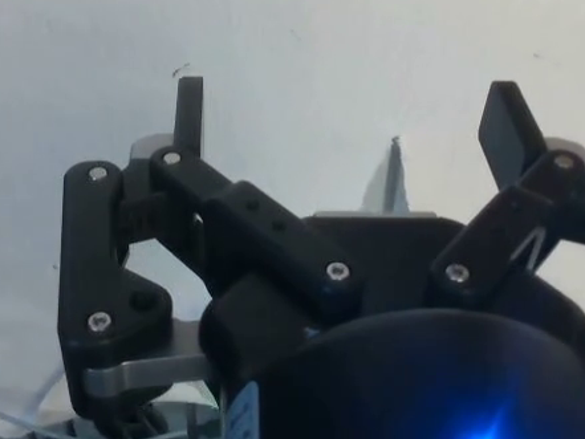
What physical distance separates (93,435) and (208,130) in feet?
1.250

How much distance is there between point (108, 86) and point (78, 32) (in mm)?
42

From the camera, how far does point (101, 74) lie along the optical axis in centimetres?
52.2

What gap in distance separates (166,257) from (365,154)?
182 millimetres

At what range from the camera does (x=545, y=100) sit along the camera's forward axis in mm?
544

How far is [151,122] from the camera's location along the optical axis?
54.9 centimetres

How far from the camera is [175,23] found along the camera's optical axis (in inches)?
19.64

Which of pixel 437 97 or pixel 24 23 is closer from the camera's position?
pixel 24 23

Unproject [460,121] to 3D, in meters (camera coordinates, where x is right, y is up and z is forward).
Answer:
(0.114, 0.066, 0.553)

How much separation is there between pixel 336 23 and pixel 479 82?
0.343ft

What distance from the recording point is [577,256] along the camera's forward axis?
643mm

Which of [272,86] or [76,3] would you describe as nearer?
[76,3]

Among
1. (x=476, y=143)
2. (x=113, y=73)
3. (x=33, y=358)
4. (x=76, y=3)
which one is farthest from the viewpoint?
(x=33, y=358)

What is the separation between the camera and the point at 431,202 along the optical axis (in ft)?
1.969

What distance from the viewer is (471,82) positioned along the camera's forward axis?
20.98 inches

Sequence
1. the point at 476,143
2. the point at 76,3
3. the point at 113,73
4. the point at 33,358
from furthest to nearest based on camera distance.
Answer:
the point at 33,358, the point at 476,143, the point at 113,73, the point at 76,3

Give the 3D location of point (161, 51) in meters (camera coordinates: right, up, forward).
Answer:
(-0.084, 0.108, 0.512)

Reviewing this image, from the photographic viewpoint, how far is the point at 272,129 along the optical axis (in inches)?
21.81

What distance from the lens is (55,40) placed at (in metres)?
0.505

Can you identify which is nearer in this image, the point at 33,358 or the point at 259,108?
the point at 259,108

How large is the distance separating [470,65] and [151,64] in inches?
8.06

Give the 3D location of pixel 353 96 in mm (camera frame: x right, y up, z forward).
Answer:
(40, 82, 537)

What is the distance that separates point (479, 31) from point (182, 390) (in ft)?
1.325
